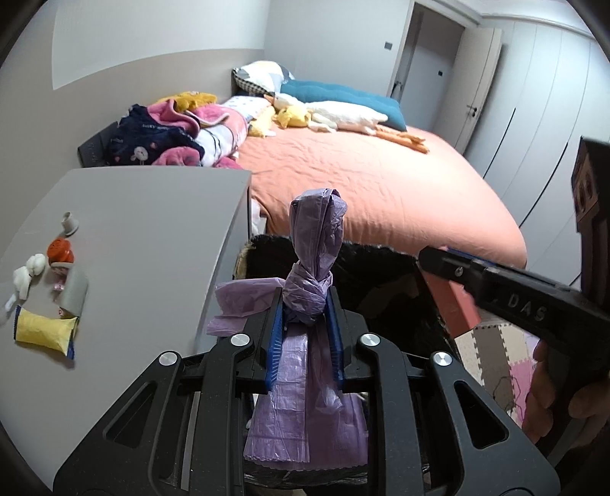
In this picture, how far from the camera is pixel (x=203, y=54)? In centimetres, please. The camera is 83.6 cm from pixel (x=203, y=54).
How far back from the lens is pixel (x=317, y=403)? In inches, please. I'd estimate 3.4 in.
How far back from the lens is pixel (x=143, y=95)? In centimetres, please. About 54.4 cm from the camera.
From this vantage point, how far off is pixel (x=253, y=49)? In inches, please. Roughly 63.4 in.
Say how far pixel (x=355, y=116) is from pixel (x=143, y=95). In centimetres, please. Just about 124.9 cm.
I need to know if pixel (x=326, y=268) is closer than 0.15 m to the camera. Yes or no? yes
